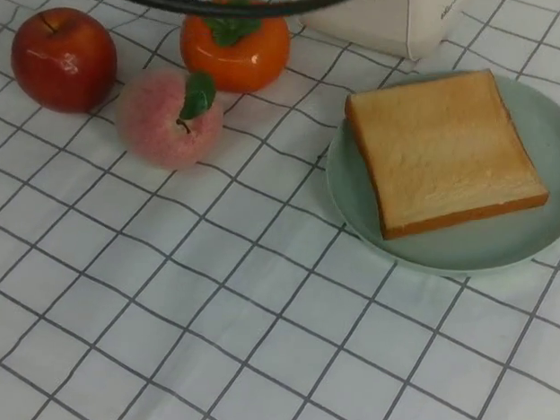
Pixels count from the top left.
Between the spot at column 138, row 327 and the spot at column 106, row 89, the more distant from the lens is the spot at column 106, row 89.
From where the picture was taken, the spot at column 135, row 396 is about 52.5 cm away.
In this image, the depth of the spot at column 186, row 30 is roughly 65.5 cm.
